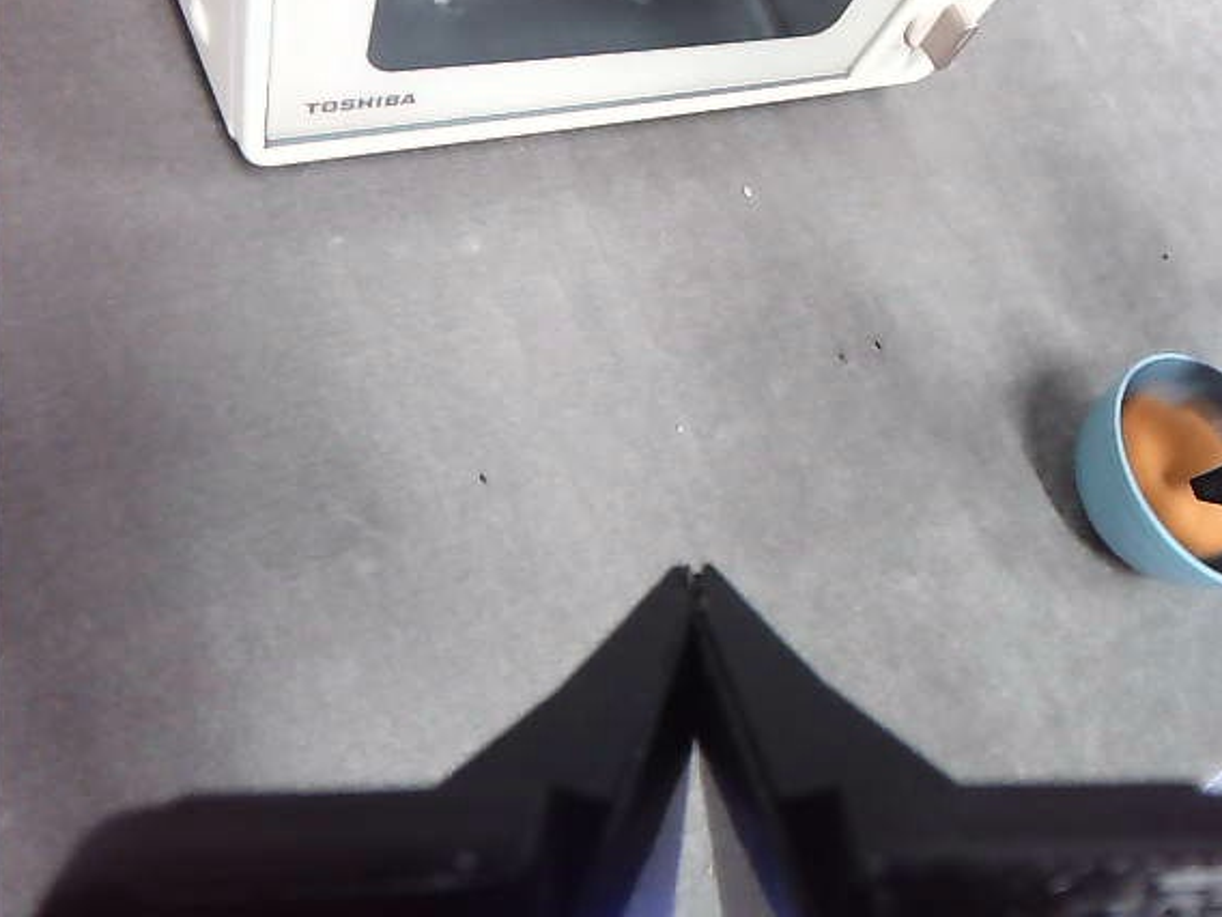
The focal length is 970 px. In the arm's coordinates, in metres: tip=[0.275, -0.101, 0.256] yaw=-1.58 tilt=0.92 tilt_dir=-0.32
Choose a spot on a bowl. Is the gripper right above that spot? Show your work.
Bowl: pixel (1182, 476)
Where the gripper would land: (427, 826)
Error right in the picture ≈ 0.326 m
Error up in the picture ≈ 0.155 m
Picture right, in the arm's axes = (cos(yaw), sin(yaw)) = (cos(-1.58), sin(-1.58)) = (-0.009, -1.000)
Picture up, in the arm's axes = (-sin(yaw), cos(yaw)) = (1.000, -0.009)
Move = error right × picture right + error up × picture up = 0.326 × (-0.009, -1.000) + 0.155 × (1.000, -0.009) = (0.152, -0.327) m
Goal = tip + move = (0.275, -0.101) + (0.152, -0.327) = (0.427, -0.428) m
Distance to move = √(0.152² + (-0.327)²) = 0.361 m
Lined up (within 0.02 m)? 0.361 ≥ 0.02, so no
